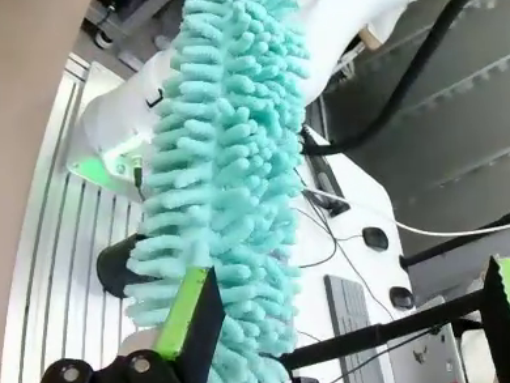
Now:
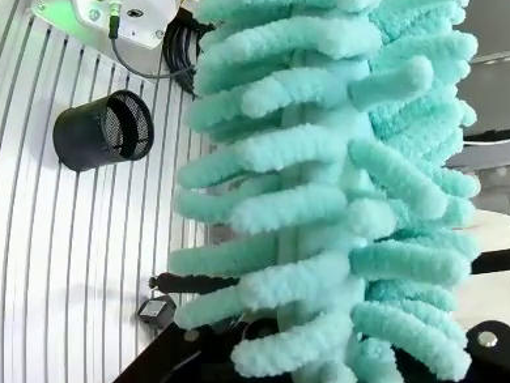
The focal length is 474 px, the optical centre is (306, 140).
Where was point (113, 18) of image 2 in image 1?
[136, 170]
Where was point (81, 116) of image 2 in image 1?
[118, 251]
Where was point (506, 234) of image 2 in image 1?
out of view
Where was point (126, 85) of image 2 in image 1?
hidden
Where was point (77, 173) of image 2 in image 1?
[120, 300]
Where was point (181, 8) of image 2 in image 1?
hidden
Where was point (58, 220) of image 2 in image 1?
[106, 338]
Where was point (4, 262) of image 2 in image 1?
hidden
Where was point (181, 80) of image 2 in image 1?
hidden
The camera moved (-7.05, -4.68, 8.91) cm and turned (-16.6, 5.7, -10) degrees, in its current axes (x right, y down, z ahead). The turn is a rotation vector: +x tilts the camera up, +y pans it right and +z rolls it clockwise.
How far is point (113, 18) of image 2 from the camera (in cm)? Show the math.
Same point in image 1: (136, 170)
Lens distortion: too large to triangulate
Depth ≈ 56.3 cm
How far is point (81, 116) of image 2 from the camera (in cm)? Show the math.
Same point in image 1: (118, 251)
Lens distortion: too large to triangulate
Depth ≈ 50.6 cm
